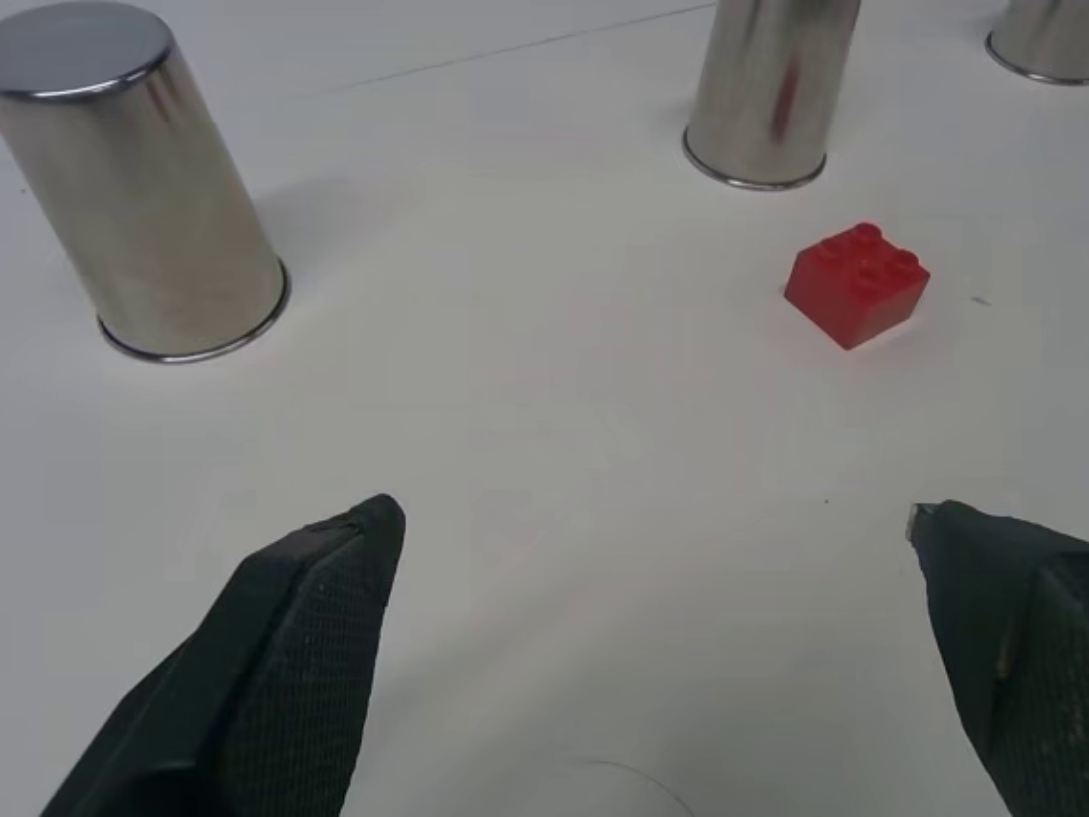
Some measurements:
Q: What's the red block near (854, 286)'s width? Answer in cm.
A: 3.8cm
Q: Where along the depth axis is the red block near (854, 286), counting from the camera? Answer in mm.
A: 238mm
